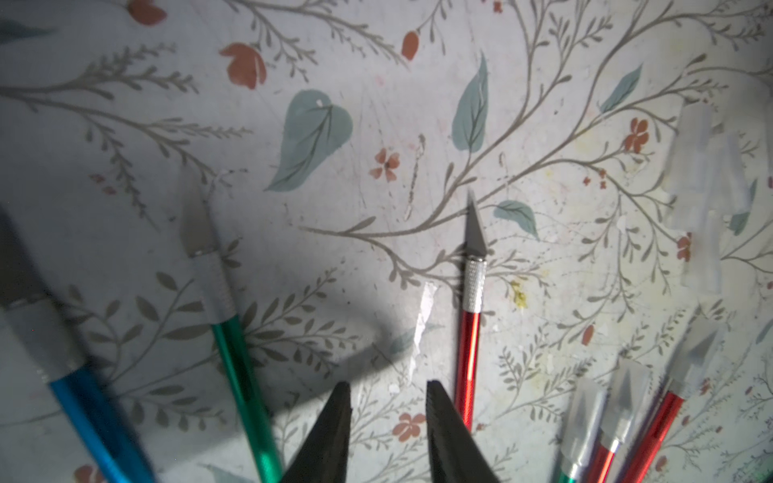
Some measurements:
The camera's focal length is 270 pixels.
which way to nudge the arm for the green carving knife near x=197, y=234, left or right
left

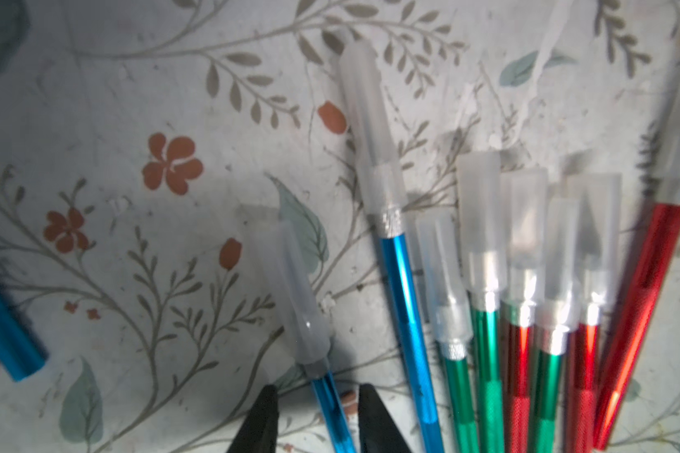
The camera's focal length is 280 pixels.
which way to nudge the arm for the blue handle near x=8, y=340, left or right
left

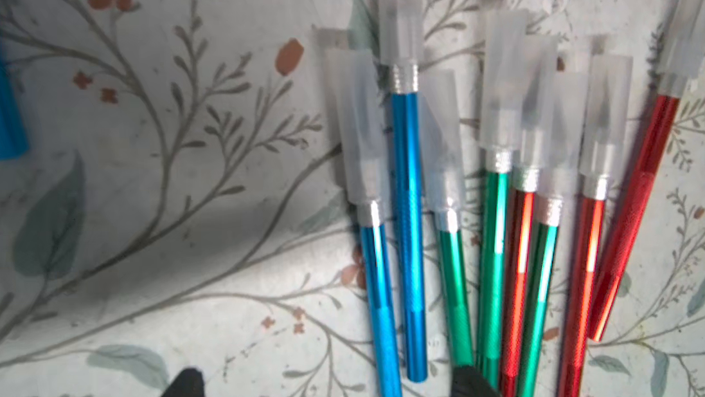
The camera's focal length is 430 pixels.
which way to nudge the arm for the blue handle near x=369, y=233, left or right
right

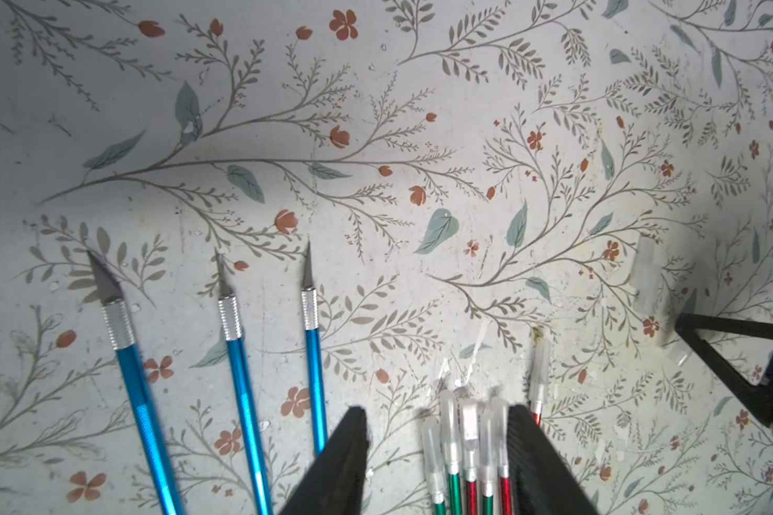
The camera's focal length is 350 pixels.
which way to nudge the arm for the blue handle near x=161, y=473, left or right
left

